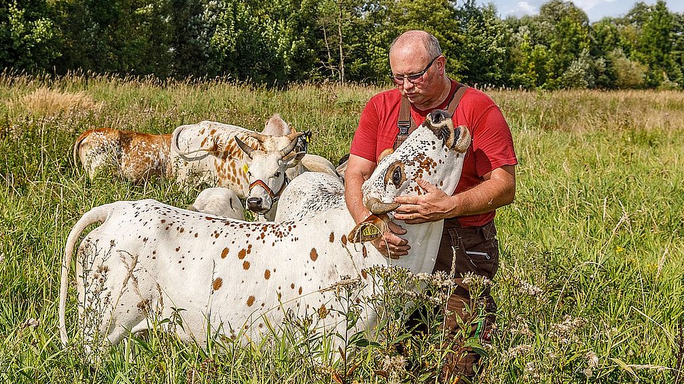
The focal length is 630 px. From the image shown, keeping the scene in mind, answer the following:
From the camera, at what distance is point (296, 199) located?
16.8 ft

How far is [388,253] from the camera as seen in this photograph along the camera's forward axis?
277 cm

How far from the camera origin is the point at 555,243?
18.7 feet

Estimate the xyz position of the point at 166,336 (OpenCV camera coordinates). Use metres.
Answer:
(-0.85, 0.71, 3.05)

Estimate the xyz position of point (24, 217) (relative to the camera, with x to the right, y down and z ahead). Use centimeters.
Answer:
(-265, 21, 520)

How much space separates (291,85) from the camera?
17.6 metres

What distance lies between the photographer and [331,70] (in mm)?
41687

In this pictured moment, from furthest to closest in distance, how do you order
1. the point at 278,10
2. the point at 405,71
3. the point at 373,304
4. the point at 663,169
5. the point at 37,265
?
1. the point at 278,10
2. the point at 663,169
3. the point at 37,265
4. the point at 405,71
5. the point at 373,304

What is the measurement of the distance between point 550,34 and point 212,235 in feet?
213

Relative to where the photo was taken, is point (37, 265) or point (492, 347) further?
point (37, 265)

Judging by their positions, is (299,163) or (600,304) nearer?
(600,304)

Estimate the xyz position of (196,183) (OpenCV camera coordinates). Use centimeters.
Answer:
(-162, -9, 697)

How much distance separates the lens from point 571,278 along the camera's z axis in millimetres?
4603

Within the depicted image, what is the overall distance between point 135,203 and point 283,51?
36.4 metres

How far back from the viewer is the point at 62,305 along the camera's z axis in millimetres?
3299

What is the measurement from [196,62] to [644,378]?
3641cm

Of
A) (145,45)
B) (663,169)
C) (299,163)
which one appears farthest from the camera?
(145,45)

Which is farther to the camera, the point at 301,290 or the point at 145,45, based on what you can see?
the point at 145,45

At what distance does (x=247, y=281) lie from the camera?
3192 millimetres

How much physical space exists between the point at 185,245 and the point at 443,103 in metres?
1.64

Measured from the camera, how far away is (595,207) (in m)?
6.77

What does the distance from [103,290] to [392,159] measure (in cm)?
145

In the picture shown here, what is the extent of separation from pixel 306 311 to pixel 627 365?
57.3 inches
